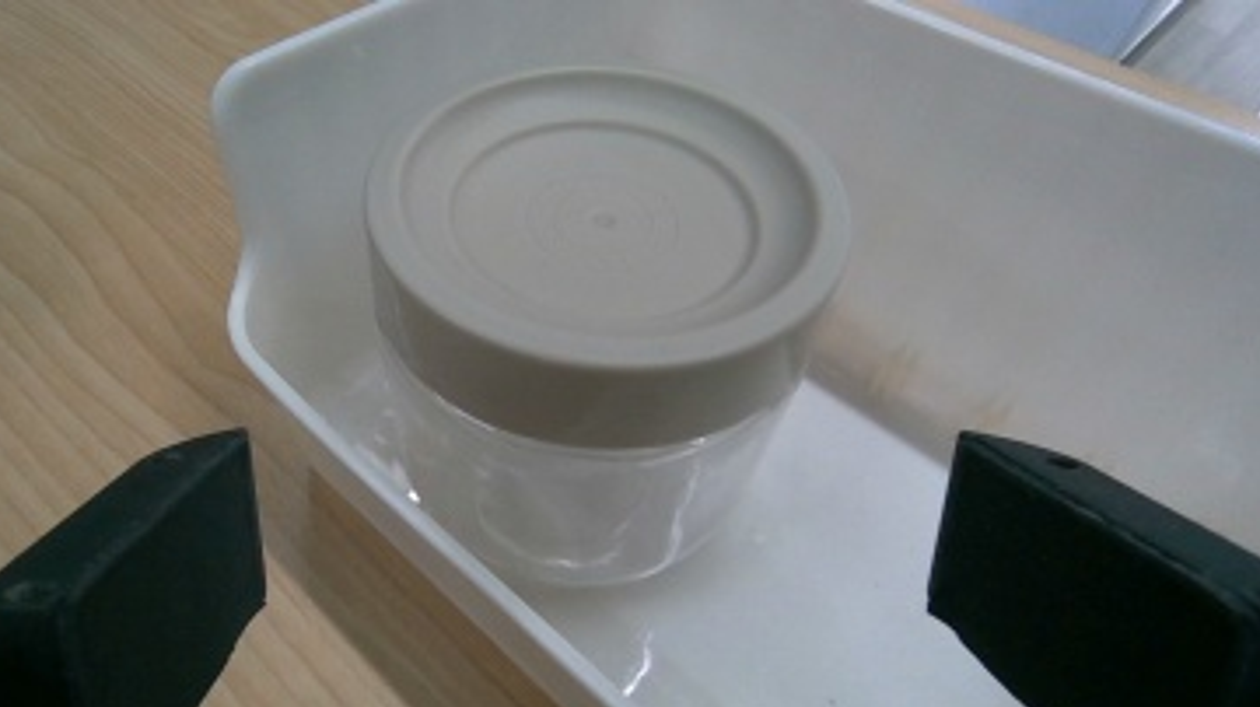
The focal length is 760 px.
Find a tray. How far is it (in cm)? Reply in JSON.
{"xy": [1051, 313], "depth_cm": 17.0}
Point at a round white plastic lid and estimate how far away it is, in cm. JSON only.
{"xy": [607, 218], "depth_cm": 12.8}
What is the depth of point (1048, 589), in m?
0.08
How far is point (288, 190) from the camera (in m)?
0.16
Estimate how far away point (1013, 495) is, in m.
0.08
